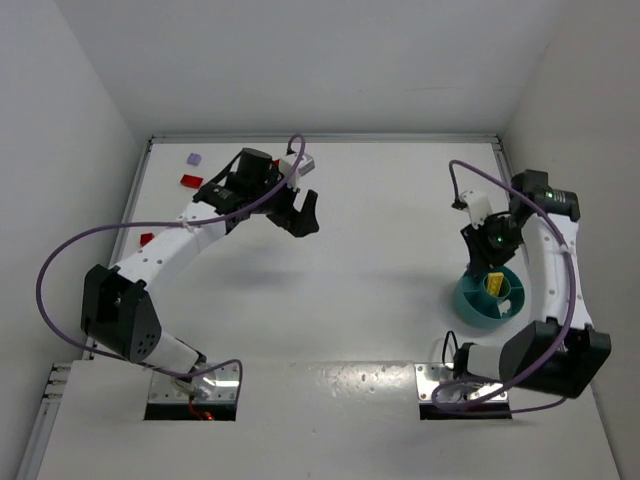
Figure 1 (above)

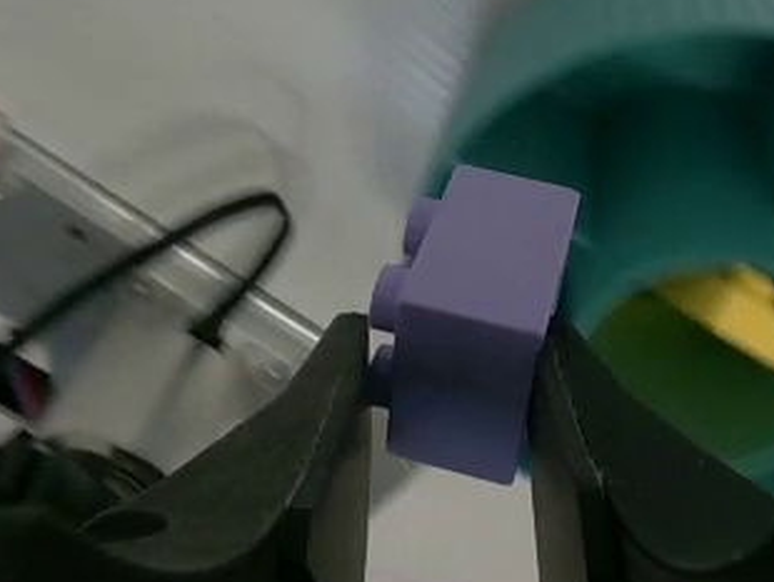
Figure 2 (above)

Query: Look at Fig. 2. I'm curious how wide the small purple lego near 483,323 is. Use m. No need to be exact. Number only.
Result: 0.02
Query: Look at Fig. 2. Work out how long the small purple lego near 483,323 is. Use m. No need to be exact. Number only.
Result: 0.04
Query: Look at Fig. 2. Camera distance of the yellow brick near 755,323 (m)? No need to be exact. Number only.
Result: 0.20
